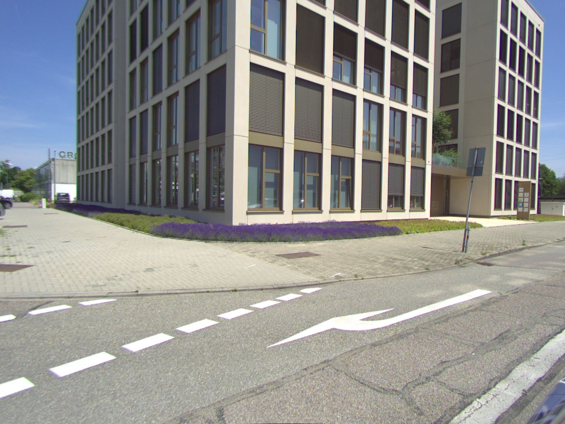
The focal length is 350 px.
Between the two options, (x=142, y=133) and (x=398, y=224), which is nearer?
(x=398, y=224)

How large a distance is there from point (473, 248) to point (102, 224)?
1650 cm

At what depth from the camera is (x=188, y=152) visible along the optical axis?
63.9 feet

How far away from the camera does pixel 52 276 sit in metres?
7.15

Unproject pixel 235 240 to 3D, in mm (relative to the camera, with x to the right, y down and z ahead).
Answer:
(-1606, 935, 12012)

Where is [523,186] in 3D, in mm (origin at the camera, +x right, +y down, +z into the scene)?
(22470, -2331, 32196)

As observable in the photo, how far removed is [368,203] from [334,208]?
2974 mm

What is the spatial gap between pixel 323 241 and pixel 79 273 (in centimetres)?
805

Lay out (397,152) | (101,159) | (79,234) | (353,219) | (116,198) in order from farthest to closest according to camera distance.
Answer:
(101,159) > (116,198) > (397,152) > (353,219) > (79,234)

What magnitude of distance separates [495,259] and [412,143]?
593 inches

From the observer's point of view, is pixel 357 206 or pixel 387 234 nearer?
pixel 387 234

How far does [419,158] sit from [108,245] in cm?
2116

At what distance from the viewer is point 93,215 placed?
21.3 m

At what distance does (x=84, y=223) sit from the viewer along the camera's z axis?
17884 millimetres

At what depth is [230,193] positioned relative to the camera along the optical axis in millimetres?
15586

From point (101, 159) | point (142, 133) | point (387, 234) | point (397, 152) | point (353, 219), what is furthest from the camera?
point (101, 159)

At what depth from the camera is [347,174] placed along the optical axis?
20.8 metres

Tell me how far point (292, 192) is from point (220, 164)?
3.76m

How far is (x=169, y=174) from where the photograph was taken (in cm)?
2197

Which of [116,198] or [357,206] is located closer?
[357,206]

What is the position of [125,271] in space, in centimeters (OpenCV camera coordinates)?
(-339, 124, 766)

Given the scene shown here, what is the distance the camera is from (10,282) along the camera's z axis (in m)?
6.59

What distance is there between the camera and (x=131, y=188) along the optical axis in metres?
28.0
